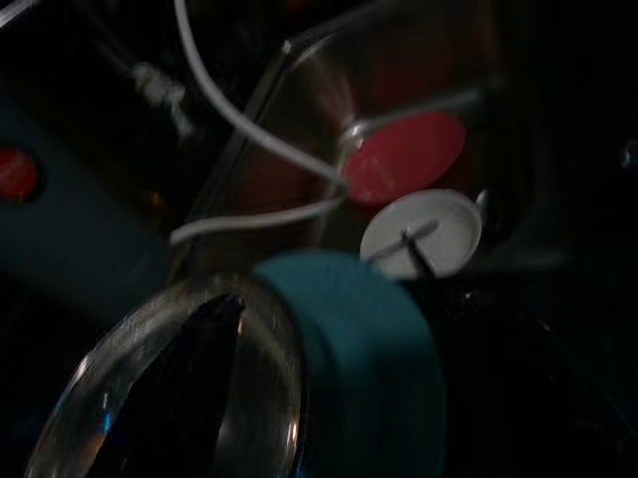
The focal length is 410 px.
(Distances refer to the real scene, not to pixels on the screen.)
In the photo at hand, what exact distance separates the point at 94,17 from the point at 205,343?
52.4 centimetres

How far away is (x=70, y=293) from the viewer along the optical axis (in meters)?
0.37

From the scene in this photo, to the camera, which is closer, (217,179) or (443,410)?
(443,410)

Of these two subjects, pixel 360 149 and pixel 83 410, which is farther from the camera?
pixel 360 149

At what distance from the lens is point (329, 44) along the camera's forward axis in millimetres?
641

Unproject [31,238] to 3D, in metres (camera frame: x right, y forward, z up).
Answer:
(-0.234, 0.325, -0.002)

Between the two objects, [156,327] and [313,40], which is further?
[313,40]

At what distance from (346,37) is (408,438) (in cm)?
60.0

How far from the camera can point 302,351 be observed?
0.17 meters

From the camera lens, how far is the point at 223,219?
47.9 centimetres

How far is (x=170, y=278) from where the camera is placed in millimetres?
424

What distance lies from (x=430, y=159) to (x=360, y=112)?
7.30 inches

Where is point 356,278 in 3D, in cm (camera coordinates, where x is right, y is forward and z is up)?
(2.0, 25.2, -2.6)

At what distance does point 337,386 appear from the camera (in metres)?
0.21

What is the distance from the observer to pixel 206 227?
1.522ft

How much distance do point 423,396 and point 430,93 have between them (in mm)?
585

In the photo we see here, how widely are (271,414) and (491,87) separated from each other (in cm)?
61.0

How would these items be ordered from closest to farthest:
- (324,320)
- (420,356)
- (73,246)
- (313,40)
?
(420,356) < (324,320) < (73,246) < (313,40)

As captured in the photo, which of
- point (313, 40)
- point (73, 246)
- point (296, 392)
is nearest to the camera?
point (296, 392)

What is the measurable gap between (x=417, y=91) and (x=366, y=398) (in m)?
0.58

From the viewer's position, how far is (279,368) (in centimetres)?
17.3

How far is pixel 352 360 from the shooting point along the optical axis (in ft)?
0.73

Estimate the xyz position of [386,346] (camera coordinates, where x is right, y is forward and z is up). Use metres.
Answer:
(0.033, 0.217, -0.058)
